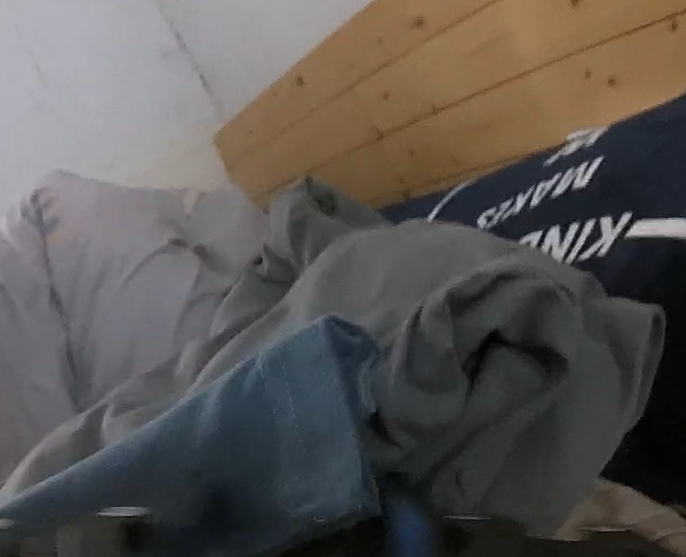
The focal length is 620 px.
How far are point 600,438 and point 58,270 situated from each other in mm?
833

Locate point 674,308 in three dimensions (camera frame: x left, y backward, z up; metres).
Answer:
(-0.144, -0.246, -0.010)

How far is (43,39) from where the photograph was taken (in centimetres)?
128.8

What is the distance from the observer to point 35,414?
772 mm

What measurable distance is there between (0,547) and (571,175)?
0.408 metres

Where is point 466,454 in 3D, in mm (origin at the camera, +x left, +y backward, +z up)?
(-27, -132, -38)

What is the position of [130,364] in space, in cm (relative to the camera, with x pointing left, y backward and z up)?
(29.4, -83.3, -11.7)

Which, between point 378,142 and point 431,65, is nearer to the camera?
point 431,65

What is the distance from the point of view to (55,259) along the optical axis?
0.831 metres

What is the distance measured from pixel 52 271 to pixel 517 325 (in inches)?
32.60

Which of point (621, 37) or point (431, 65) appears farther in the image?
point (431, 65)

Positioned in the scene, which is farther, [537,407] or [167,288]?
[167,288]

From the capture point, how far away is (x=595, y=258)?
319mm

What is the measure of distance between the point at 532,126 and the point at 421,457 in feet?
2.210

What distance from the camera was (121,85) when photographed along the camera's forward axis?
1366mm

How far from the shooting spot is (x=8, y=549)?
0.075 meters

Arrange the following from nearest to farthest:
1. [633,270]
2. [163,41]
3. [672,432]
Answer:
[672,432], [633,270], [163,41]

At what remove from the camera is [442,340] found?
130 mm

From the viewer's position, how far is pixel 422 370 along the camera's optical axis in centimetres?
12.9

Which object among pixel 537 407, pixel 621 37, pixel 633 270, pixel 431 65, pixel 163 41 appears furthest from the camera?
pixel 163 41

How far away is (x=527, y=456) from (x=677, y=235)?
18.7 cm

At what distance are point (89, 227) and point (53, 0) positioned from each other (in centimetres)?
83.0

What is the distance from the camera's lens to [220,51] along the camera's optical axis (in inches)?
51.79
